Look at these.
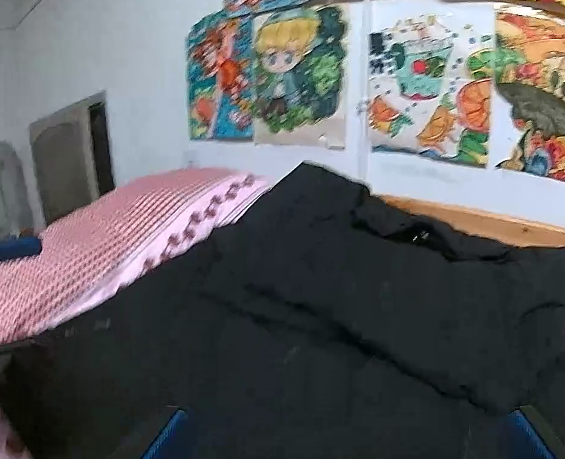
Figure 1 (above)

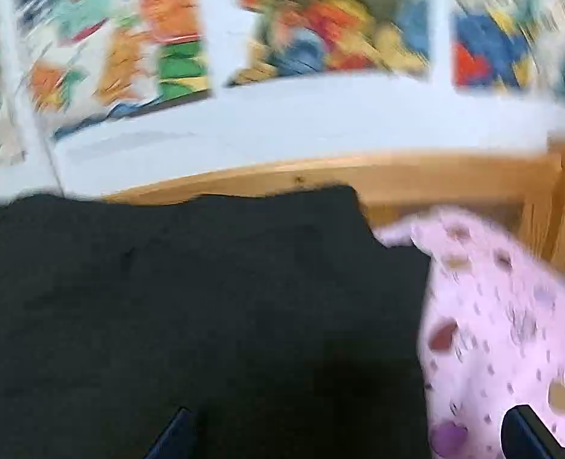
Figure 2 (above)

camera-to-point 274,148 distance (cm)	43.8
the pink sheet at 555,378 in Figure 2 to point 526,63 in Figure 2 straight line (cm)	39.8
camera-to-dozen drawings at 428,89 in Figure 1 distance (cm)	69.4
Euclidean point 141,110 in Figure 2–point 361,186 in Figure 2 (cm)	28.3
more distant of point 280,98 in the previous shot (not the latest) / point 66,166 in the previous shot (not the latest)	point 66,166 in the previous shot (not the latest)
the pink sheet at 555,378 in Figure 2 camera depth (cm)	10.9
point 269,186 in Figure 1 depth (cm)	64.6
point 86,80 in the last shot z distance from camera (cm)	40.9
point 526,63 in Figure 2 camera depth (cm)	34.6
